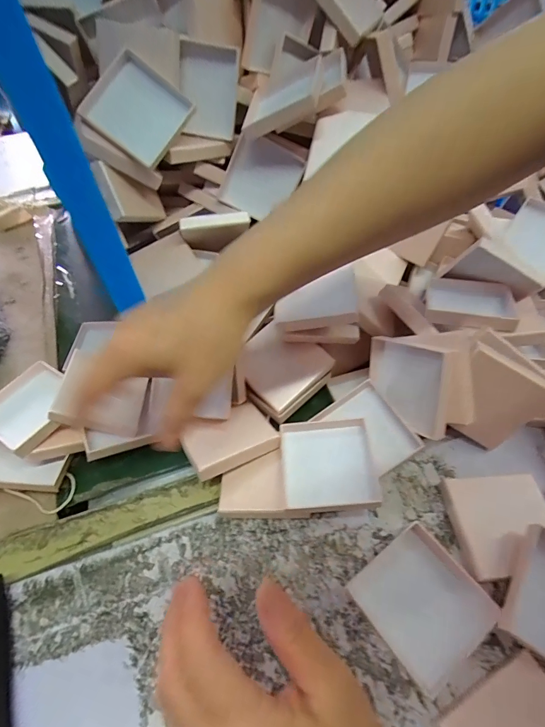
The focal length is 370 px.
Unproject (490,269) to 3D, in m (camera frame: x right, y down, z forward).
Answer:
(0.214, -0.092, 0.359)

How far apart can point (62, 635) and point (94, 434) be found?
15.0 cm

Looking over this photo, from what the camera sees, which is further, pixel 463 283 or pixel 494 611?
pixel 463 283

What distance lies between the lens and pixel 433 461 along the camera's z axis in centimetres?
33.1

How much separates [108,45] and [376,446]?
43.7 cm

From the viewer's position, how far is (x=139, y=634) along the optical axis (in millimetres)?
257

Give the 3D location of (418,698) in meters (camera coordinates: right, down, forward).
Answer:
(0.093, 0.212, 0.232)

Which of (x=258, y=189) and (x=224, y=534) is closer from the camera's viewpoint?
(x=224, y=534)

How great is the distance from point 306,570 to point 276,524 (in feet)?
0.134

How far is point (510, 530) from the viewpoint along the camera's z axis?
278mm

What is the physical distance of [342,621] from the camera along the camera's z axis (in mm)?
258

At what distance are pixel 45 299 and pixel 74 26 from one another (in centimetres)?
30.5

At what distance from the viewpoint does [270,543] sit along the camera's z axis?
29.2cm

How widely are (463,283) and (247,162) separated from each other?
0.858 ft

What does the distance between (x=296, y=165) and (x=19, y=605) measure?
0.459 m

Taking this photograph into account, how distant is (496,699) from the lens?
0.219 metres

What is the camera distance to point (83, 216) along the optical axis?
0.250 m

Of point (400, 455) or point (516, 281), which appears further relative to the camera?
point (516, 281)

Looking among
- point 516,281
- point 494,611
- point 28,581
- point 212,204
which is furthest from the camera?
point 212,204

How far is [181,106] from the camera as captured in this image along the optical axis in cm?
34.8

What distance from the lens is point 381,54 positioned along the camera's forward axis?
352 millimetres

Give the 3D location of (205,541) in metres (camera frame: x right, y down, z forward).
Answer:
(-0.054, 0.143, 0.294)

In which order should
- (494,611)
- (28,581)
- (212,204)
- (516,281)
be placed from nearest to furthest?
(494,611) < (28,581) < (516,281) < (212,204)
